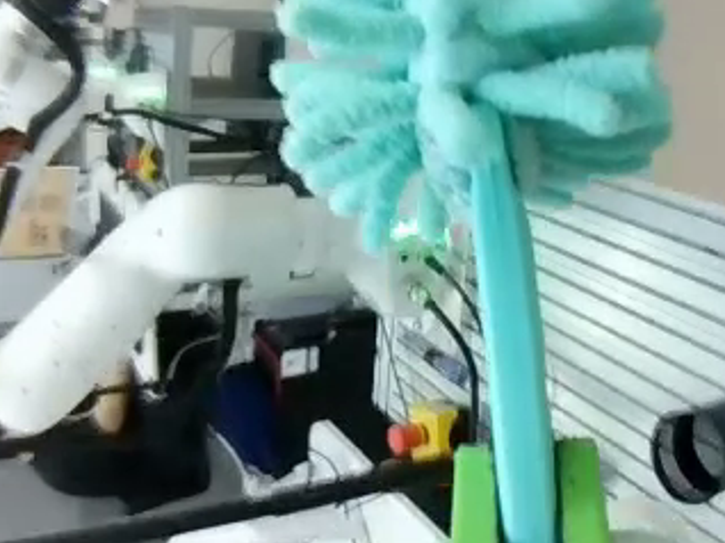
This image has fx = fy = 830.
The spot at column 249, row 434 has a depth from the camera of 2.439 meters.
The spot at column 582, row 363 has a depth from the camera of 0.863 meters.
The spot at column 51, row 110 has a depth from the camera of 0.982 meters.
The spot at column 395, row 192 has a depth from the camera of 0.153 meters.
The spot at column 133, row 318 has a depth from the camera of 0.915 meters.
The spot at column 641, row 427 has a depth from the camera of 0.788 meters.
